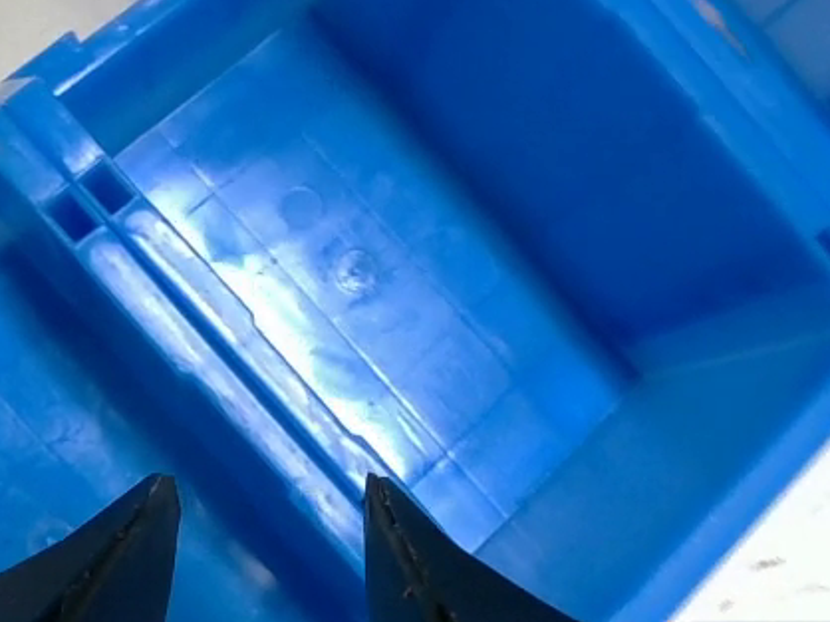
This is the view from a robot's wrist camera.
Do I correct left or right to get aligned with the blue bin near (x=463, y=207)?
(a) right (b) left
a
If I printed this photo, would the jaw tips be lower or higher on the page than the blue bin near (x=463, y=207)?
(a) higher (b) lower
b
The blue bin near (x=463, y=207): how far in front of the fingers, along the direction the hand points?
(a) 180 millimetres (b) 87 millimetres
a
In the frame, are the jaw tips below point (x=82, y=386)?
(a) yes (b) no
a
